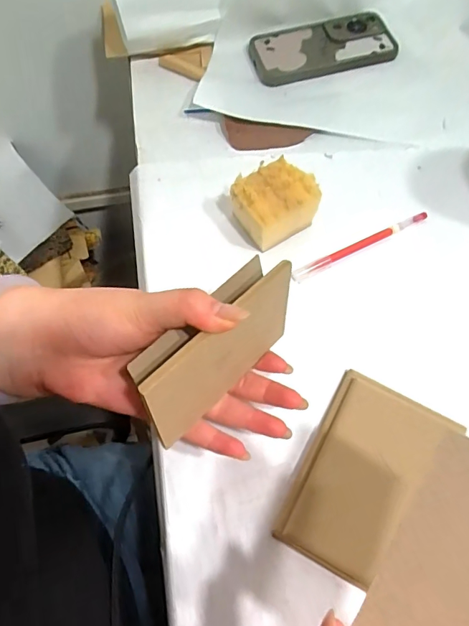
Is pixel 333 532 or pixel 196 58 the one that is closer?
pixel 333 532

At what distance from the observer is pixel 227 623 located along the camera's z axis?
0.949 ft

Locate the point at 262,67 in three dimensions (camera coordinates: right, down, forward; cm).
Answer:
(3.2, -28.6, 52.2)

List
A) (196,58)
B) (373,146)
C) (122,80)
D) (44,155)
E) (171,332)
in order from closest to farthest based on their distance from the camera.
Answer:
(171,332) < (373,146) < (196,58) < (122,80) < (44,155)

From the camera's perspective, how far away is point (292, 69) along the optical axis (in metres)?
0.513

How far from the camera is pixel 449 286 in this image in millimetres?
402

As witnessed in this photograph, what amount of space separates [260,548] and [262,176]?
300 millimetres

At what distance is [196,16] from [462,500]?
53.2 cm

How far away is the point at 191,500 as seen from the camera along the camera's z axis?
1.066ft

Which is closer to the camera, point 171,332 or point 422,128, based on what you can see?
point 171,332

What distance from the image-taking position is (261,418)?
297mm

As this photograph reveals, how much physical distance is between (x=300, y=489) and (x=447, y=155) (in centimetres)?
36.2

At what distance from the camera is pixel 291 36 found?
541mm

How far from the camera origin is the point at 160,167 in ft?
1.507

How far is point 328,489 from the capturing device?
0.998ft

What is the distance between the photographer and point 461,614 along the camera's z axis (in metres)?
0.178

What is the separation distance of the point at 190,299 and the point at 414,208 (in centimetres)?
28.6

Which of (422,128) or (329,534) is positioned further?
(422,128)

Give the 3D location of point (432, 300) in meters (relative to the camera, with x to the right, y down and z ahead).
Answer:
(0.177, -0.011, 0.399)

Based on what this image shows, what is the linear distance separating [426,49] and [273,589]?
597 millimetres

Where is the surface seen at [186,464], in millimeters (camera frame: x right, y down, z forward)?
(-36, 113, 334)

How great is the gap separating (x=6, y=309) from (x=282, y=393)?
0.182 metres

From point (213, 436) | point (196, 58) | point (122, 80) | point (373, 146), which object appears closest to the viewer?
point (213, 436)
